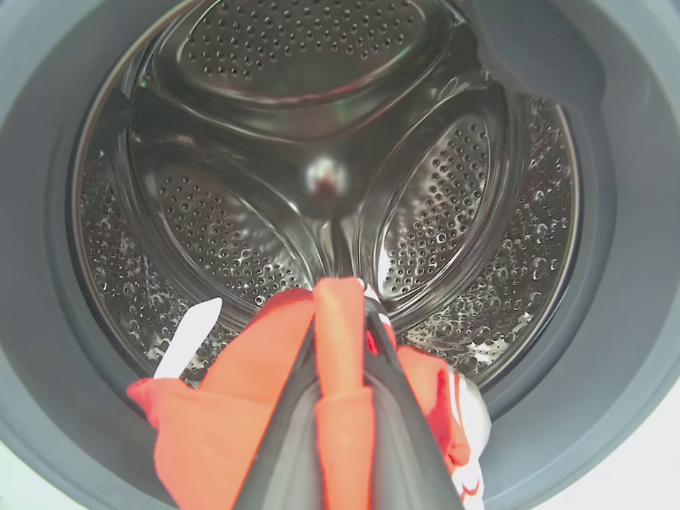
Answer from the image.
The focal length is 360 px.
The point at <54, 362>: less than 400 millimeters from camera?
Answer:
yes
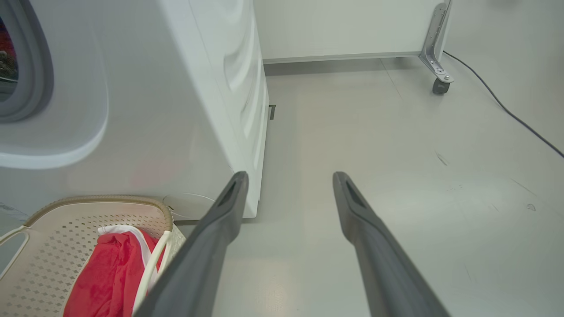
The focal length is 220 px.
The washer near <131, 110>: less than 100 millimeters from camera?
Answer:
no
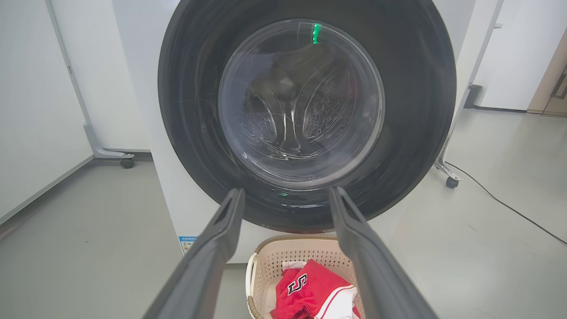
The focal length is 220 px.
The point at <114, 257>: less than 1000 millimeters from camera?
Answer:
yes
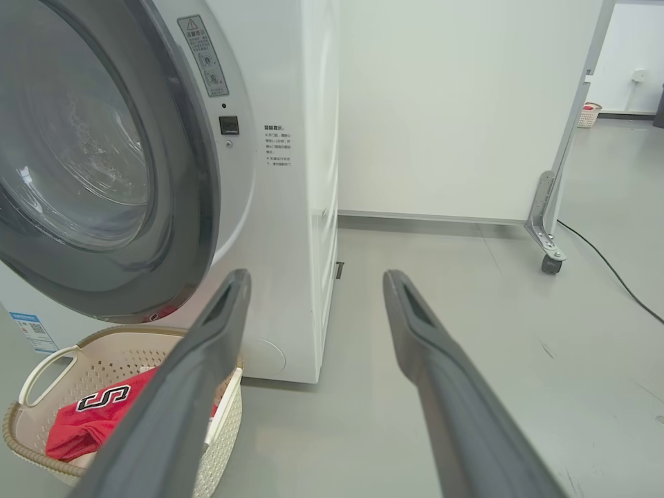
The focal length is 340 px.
The point at <545, 32>: less than 420 millimeters from camera?
Answer:
no
